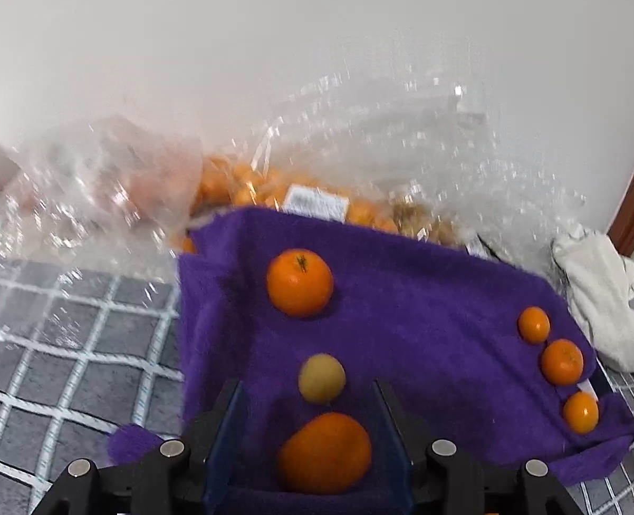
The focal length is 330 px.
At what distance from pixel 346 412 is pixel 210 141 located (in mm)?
326

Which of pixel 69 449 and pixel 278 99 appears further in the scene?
pixel 278 99

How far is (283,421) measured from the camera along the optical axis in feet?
0.476

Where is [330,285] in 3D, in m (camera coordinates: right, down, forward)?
(0.009, 0.018, 0.205)

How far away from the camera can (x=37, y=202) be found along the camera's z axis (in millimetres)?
175

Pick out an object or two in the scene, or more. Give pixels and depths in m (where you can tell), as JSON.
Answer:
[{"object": "clear plastic bags", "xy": [355, 191]}, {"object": "label", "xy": [317, 201], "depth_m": 0.302}]

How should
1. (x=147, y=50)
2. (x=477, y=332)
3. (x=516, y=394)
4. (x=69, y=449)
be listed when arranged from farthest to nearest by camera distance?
1. (x=147, y=50)
2. (x=477, y=332)
3. (x=516, y=394)
4. (x=69, y=449)

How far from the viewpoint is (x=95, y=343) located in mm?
149

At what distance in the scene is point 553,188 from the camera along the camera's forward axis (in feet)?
1.130

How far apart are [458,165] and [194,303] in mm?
337

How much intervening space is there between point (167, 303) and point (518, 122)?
482 mm

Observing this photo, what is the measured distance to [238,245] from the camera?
0.207 meters

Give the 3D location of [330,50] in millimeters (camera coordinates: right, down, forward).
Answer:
(17, -238, 316)

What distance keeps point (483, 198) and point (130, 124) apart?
0.393m

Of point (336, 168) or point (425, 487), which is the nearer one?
point (425, 487)

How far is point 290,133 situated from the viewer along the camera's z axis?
316 millimetres

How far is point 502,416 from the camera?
0.175m

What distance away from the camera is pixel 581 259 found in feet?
1.104
